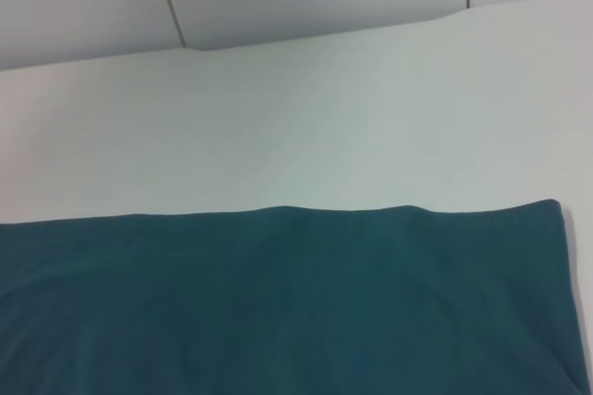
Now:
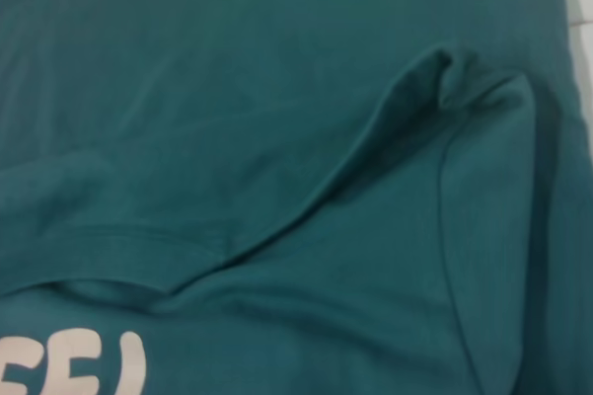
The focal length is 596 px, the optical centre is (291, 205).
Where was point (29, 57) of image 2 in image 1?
[60, 357]
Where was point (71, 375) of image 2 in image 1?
out of view
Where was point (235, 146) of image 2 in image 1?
out of view
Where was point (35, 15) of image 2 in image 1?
[73, 310]
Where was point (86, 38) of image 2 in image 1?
[122, 348]
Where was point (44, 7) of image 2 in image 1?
[85, 303]
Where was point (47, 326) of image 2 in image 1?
out of view
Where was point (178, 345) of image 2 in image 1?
out of view
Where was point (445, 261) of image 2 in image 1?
out of view
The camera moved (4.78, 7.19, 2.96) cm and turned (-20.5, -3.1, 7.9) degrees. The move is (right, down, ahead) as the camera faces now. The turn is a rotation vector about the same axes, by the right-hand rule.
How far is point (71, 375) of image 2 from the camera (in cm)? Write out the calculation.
Match in image 1: out of view, so can't triangulate
Depth by eye ~ 27.0 cm
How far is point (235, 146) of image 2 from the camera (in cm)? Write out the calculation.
Match in image 1: out of view, so can't triangulate
Depth by eye ~ 30.6 cm
